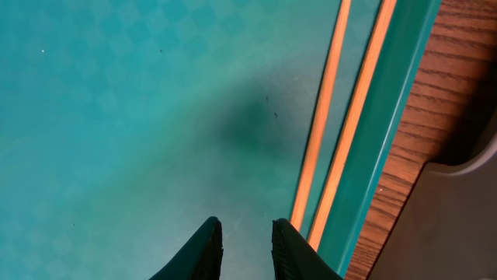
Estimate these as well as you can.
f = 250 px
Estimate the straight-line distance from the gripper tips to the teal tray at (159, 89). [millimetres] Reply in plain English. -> Distance from the claw tips to the teal tray at (159, 89) is estimated at 100 millimetres.
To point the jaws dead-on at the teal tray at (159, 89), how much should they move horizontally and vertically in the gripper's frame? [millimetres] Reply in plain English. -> Aligning the claw with the teal tray at (159, 89) in gripper coordinates takes 52 millimetres to the left and 36 millimetres up.
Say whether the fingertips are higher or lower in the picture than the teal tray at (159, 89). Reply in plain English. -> The fingertips are lower in the picture.
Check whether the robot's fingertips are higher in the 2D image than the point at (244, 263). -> Yes.
